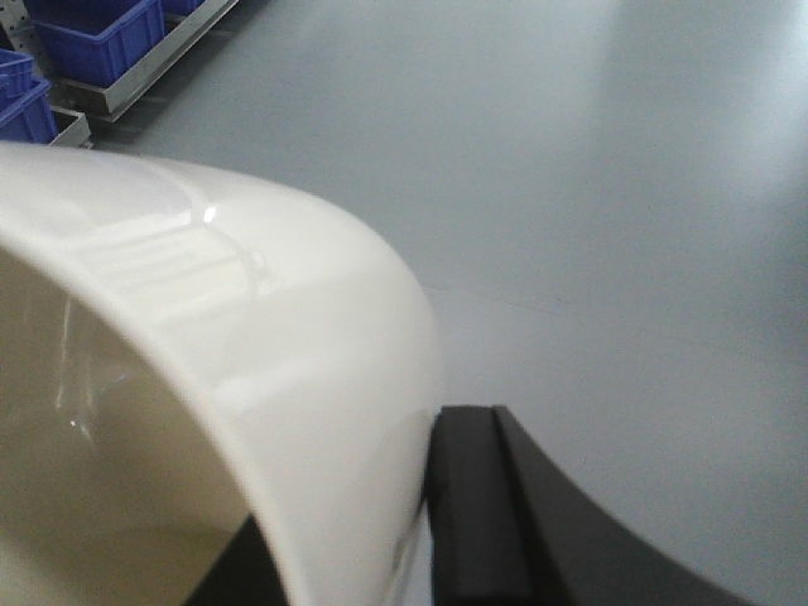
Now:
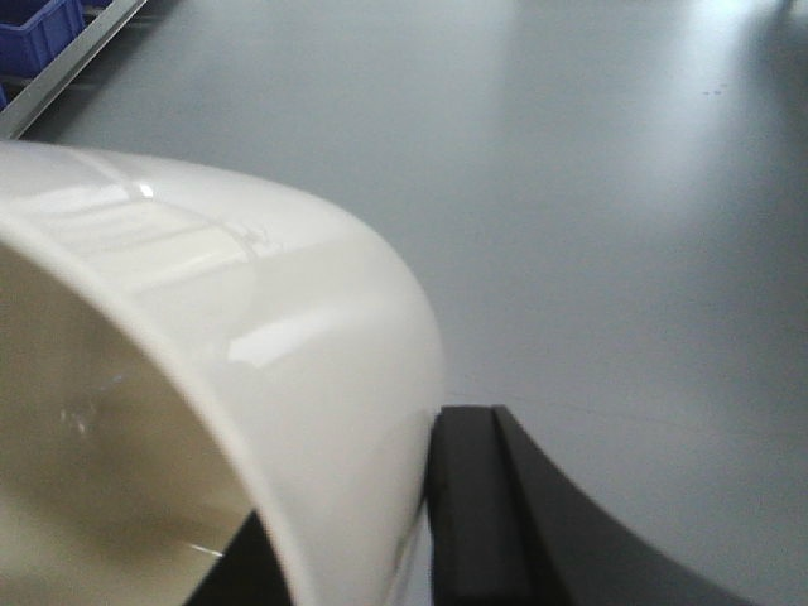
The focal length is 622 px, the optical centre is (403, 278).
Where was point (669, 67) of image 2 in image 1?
[777, 51]
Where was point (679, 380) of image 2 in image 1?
[752, 319]
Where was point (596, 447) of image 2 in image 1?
[665, 364]
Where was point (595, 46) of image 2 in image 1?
[705, 27]
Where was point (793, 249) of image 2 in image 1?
out of view
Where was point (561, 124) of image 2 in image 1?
[663, 94]
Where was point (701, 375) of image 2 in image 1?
[773, 317]
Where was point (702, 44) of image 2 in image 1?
out of view
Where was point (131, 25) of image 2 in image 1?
out of view
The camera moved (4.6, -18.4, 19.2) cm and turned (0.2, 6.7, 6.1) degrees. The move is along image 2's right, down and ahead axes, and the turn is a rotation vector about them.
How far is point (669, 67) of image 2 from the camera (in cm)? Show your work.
In image 1: (777, 51)
Lens distortion: small
Without the rotation = (777, 51) rotated by (-0.2, -6.7, -6.1) degrees = (660, 34)
Parallax in y = 34 - 67 = -33 px
Pixels from centre = 34 - 278 = -244 px
Depth = (focal length × move down - pixels from centre × move ahead) / parallax = (622 × (-18.4) - (-244) × 19.2) / (-33) = (-11444.8 - (-4684.8)) / (-33) = -6760 / (-33) = 204.8 cm
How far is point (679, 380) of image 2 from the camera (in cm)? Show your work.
In image 1: (752, 319)
Lens distortion: small
Without the rotation = (752, 319) rotated by (-0.2, -6.7, -6.1) degrees = (664, 287)
Parallax in y = 287 - 380 = -93 px
Pixels from centre = 287 - 278 = 9 px
Depth = (focal length × move down - pixels from centre × move ahead) / parallax = (622 × (-18.4) - 9 × 19.2) / (-93) = (-11444.8 - 172.8) / (-93) = -11617.6 / (-93) = 124.9 cm
